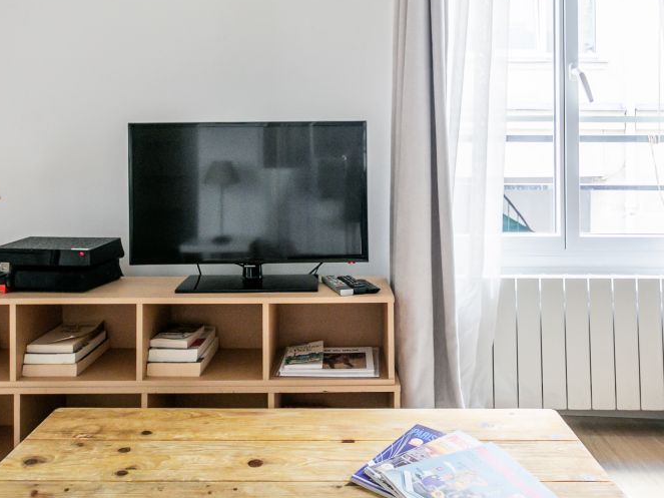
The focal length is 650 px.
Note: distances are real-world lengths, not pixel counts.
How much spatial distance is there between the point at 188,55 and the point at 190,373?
3.75 ft

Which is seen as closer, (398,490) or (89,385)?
(398,490)

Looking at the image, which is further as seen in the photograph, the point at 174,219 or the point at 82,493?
the point at 174,219

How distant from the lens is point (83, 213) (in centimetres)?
240

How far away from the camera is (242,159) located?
7.04 feet

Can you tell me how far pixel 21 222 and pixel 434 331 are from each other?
61.8 inches

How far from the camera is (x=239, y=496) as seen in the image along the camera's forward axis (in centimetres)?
119

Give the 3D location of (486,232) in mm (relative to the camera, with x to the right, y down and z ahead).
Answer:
(547, -62, 2307)

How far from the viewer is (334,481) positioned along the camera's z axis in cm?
125

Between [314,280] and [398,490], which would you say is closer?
[398,490]

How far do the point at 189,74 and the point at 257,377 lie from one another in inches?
44.3

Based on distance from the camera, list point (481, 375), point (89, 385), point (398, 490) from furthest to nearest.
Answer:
point (481, 375) > point (89, 385) > point (398, 490)

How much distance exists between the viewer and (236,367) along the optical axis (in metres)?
2.18

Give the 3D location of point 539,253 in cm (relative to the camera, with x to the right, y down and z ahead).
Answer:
(80, 1, 251)

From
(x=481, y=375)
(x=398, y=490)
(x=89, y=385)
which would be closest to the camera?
(x=398, y=490)

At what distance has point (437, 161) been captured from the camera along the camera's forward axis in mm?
2184

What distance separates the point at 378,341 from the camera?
95.5 inches

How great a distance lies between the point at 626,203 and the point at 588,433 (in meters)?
0.87

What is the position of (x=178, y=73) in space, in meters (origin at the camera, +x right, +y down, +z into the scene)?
(-0.57, -0.65, 2.35)

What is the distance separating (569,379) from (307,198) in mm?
1166

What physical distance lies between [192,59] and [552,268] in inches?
61.8

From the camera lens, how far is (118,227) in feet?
7.90

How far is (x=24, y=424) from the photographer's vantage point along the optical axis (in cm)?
209
